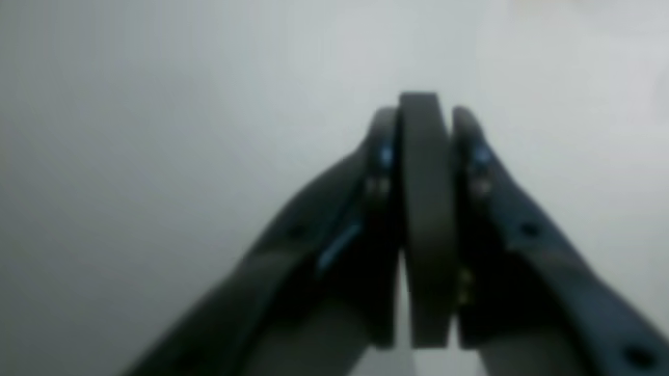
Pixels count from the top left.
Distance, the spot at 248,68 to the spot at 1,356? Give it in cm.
I'd say 13.6 centimeters.

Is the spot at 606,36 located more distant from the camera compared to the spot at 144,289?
Nope

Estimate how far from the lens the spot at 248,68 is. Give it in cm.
20.2 centimeters or so.

